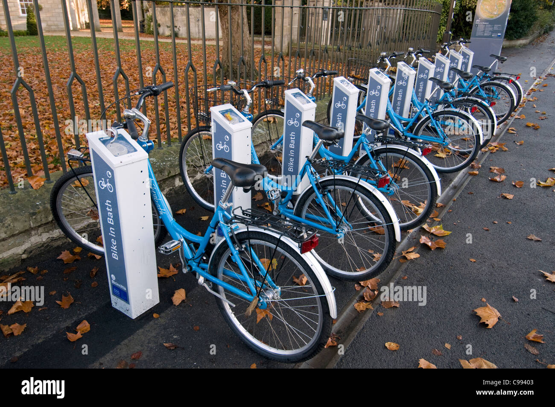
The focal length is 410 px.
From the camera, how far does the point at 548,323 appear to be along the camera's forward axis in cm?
306

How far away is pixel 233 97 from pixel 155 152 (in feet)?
3.47

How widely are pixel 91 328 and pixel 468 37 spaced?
23.1m

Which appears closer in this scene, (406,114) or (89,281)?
(89,281)

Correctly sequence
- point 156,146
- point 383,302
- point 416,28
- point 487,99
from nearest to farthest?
1. point 383,302
2. point 156,146
3. point 487,99
4. point 416,28

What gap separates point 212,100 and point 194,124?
1.90 metres

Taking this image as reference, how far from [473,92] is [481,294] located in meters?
5.95

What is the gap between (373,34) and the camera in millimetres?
8219

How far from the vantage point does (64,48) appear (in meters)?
14.2

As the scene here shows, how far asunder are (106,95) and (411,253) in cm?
614

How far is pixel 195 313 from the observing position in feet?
10.0

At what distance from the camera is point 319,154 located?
441 centimetres

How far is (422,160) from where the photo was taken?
398cm

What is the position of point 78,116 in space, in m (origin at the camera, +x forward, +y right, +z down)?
(6.27, -3.01, -1.31)

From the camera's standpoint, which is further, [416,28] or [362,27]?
[416,28]

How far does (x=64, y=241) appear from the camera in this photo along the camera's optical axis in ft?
12.0

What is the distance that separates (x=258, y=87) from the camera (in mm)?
4469

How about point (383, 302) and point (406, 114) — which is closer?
point (383, 302)

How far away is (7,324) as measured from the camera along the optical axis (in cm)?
284

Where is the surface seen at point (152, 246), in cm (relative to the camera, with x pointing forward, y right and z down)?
(288, -87, 30)

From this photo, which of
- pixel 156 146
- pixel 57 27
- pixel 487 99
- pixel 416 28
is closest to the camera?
pixel 156 146

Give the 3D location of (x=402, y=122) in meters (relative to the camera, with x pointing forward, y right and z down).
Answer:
(5.77, 1.74, -1.13)

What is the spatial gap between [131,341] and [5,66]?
9459 mm
